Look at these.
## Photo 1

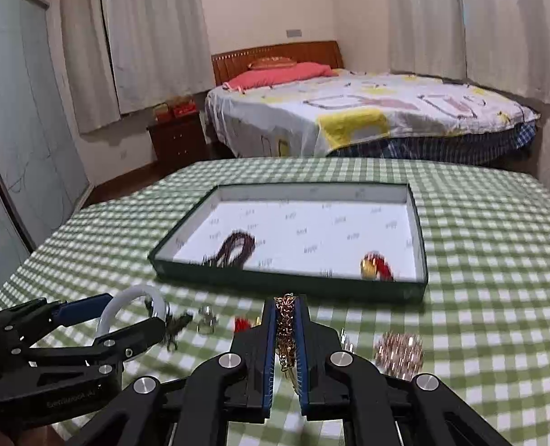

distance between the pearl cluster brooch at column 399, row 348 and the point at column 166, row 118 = 247 centimeters.
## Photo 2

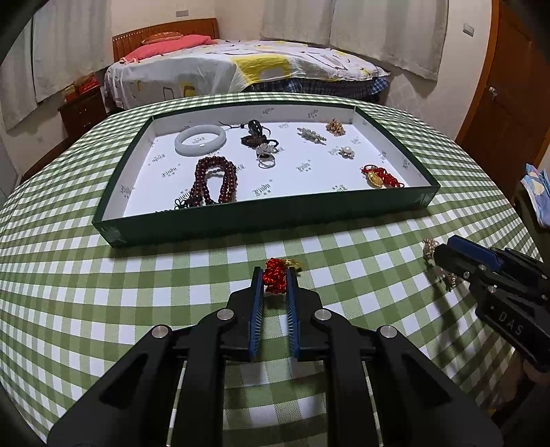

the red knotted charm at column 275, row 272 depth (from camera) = 12 centimeters.
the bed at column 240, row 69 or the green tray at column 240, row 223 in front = The green tray.
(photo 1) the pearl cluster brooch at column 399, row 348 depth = 20 centimeters.
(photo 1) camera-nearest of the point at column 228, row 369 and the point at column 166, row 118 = The point at column 228, row 369.
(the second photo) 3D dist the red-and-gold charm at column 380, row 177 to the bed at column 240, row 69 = 48 centimeters.
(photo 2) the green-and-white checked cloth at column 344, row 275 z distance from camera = 15 centimeters.
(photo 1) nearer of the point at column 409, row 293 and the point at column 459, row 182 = The point at column 409, row 293.
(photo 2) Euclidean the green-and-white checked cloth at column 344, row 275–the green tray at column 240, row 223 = 9 centimeters.
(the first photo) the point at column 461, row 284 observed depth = 25 centimeters.
